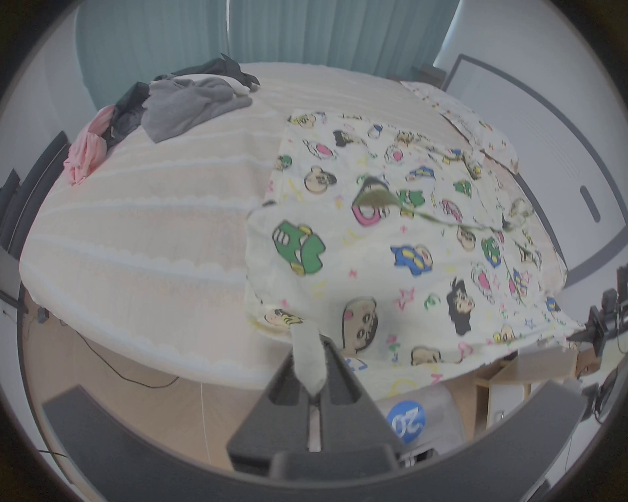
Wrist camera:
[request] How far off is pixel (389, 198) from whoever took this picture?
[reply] Pixel (389, 198) sits about 159 millimeters away.
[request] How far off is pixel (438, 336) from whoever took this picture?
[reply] Pixel (438, 336) sits about 131 millimeters away.
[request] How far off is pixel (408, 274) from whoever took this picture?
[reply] Pixel (408, 274) sits about 152 millimeters away.
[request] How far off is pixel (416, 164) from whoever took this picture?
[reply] Pixel (416, 164) sits about 243 millimeters away.
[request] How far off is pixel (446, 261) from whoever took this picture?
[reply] Pixel (446, 261) sits about 164 millimeters away.
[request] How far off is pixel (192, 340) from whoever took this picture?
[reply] Pixel (192, 340) sits about 110 millimeters away.
